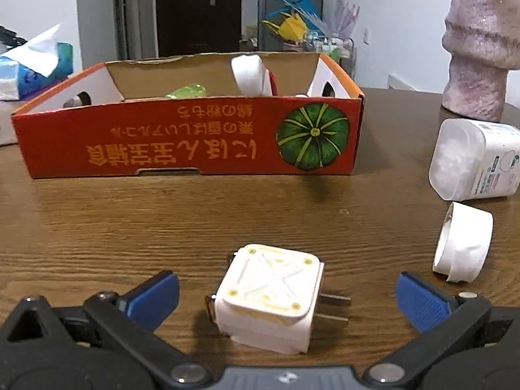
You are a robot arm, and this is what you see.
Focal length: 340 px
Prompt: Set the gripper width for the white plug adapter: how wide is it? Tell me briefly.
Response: Best guess: 0.043 m.

